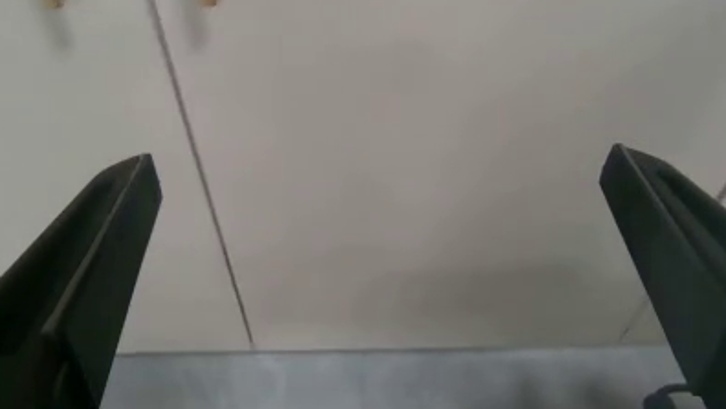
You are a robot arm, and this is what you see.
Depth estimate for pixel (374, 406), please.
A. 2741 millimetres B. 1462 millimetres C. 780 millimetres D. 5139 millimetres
C
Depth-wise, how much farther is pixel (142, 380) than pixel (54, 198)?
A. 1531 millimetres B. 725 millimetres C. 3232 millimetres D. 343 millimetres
D
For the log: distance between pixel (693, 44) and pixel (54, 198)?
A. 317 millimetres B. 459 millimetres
B
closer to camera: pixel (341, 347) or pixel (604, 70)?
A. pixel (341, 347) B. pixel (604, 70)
B
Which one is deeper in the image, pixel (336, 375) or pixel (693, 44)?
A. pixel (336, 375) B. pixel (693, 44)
A
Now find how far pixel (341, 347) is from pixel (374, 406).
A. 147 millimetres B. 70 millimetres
A
